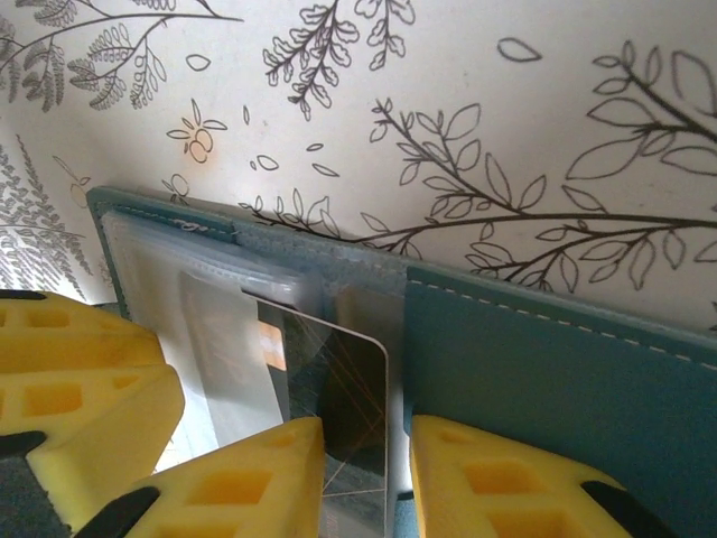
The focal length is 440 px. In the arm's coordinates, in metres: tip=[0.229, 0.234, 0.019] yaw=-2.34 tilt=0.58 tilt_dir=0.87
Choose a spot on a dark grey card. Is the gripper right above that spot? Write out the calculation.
Dark grey card: pixel (336, 364)
Where the gripper would land: (367, 435)
Gap right in the picture ≈ -0.007 m
Gap up in the picture ≈ 0.017 m
Picture right, in the arm's axes = (cos(yaw), sin(yaw)) = (cos(-2.34), sin(-2.34)) = (-0.696, -0.718)
Picture up, in the arm's axes = (-sin(yaw), cos(yaw)) = (0.718, -0.696)
Move = gap right × picture right + gap up × picture up = -0.007 × (-0.696, -0.718) + 0.017 × (0.718, -0.696) = (0.017, -0.007) m
Goal = tip + move = (0.229, 0.234) + (0.017, -0.007) = (0.246, 0.227) m
Distance to move = √(0.017² + (-0.007)²) = 0.018 m
Lined up (within 0.02 m)? 0.018 < 0.02, so yes
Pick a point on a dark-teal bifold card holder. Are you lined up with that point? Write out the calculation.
Dark-teal bifold card holder: pixel (549, 359)
Where the gripper would land: (367, 435)
Gap right in the picture ≈ 0.030 m
Gap up in the picture ≈ 0.031 m
Picture right, in the arm's axes = (cos(yaw), sin(yaw)) = (cos(-2.34), sin(-2.34)) = (-0.696, -0.718)
Picture up, in the arm's axes = (-sin(yaw), cos(yaw)) = (0.718, -0.696)
Move = gap right × picture right + gap up × picture up = 0.030 × (-0.696, -0.718) + 0.031 × (0.718, -0.696) = (0.001, -0.043) m
Goal = tip + move = (0.229, 0.234) + (0.001, -0.043) = (0.230, 0.191) m
Distance to move = √(0.001² + (-0.043)²) = 0.043 m
Lined up (within 0.02 m)? 0.043 ≥ 0.02, so no
